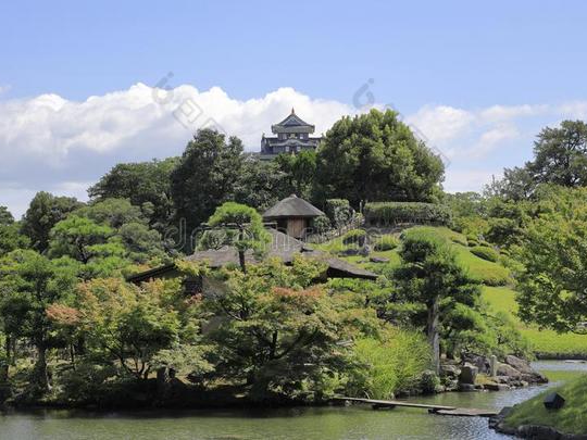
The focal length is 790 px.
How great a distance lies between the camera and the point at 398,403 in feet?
67.8

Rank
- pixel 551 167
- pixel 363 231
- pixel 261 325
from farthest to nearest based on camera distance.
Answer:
1. pixel 551 167
2. pixel 363 231
3. pixel 261 325

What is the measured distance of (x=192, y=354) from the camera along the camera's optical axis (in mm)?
21058

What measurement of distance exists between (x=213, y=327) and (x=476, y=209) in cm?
4157

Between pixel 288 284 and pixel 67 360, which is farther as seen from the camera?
pixel 67 360

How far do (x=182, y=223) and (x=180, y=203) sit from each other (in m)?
1.36

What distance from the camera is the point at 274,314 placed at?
69.6ft

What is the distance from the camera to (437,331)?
25.7m

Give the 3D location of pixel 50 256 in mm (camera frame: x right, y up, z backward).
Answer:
(-9675, -1472, -31649)

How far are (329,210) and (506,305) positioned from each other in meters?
15.6

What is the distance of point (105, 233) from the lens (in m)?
32.1

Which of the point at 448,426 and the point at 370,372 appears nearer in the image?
the point at 448,426

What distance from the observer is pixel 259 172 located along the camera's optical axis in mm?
56260

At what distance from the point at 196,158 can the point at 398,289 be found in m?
30.3

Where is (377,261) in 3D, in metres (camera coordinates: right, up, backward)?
(4.41, -2.16, -41.54)

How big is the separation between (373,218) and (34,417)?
105ft

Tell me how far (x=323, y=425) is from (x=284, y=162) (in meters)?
49.0

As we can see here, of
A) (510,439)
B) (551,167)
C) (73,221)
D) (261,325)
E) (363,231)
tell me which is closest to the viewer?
(510,439)

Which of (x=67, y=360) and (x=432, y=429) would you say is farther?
(x=67, y=360)

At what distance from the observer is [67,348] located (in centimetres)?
2736

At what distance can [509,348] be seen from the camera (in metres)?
29.9

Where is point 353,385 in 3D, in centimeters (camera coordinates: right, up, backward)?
(171, -467, -2245)

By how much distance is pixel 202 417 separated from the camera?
1987cm
